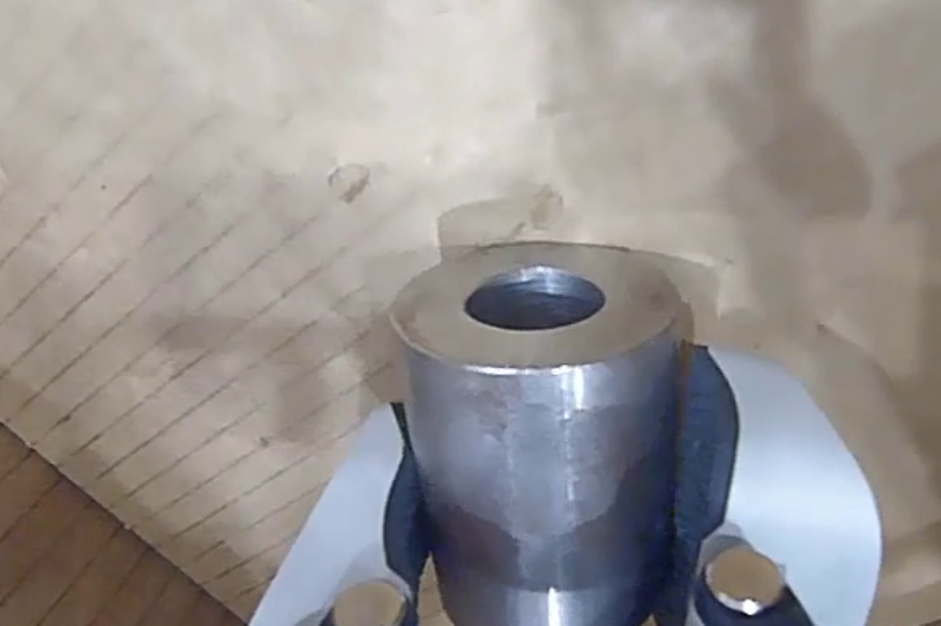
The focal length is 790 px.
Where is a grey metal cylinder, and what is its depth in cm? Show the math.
Location: (537, 461)
Edges: (412, 446), (675, 456)
Size in the image = sqrt((675 - 412)^2 + (456 - 446)^2) = 263 px
Physical size ≈ 3.4 cm
Depth = focal length * physical size / size in the image = 790 * 3.4 / 263 = 10.2 cm
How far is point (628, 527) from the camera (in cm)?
10.2
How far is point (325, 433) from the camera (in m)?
0.142
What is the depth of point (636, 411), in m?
0.095
